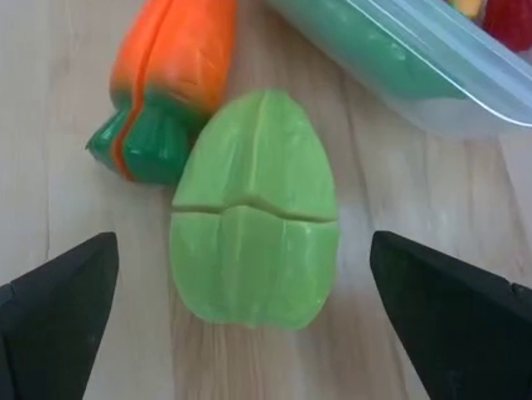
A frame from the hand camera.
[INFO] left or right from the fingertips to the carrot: left
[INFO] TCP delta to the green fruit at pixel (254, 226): right: 0 centimeters, then up: 0 centimeters, then forward: 1 centimeter
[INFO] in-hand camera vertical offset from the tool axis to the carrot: up: 5 centimeters
